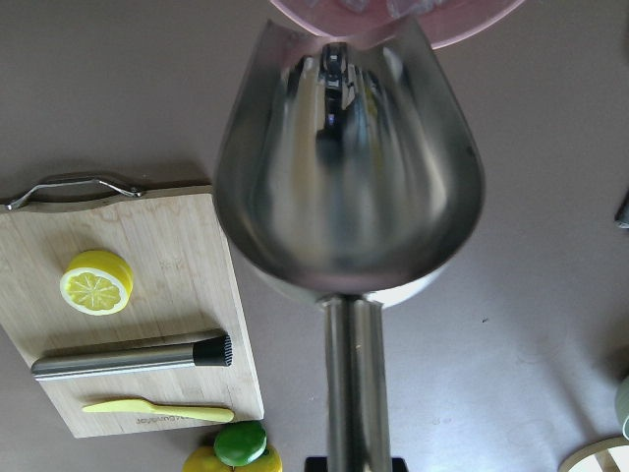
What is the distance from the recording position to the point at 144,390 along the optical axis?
52.0 centimetres

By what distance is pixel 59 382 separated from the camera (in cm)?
50.1

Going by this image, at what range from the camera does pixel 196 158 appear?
1.263 ft

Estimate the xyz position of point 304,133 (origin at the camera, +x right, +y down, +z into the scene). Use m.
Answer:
(-0.003, -0.030, 0.133)

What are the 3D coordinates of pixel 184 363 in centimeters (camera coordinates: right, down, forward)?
(-13.5, 13.2, 46.5)

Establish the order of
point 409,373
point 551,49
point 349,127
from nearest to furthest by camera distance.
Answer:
point 349,127 → point 551,49 → point 409,373

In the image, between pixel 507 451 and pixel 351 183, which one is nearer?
pixel 351 183

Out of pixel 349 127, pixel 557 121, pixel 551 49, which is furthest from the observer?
pixel 557 121

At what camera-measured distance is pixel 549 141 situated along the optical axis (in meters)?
0.40

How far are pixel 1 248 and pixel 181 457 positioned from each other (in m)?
0.39

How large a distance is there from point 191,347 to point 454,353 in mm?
308

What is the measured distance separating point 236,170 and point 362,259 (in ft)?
0.15

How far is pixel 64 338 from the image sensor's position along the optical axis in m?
0.47

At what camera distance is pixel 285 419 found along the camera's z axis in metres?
0.60

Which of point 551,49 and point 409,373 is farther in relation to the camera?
point 409,373

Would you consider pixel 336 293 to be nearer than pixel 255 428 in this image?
Yes

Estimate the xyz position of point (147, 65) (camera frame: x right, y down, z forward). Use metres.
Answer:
(-0.126, -0.127, 0.340)

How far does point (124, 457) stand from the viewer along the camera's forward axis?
24.60 inches

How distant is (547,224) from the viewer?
448mm

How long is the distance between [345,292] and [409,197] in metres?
0.03

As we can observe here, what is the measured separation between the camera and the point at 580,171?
0.42 meters

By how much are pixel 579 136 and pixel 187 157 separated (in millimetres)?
340

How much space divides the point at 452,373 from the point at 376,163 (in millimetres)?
507
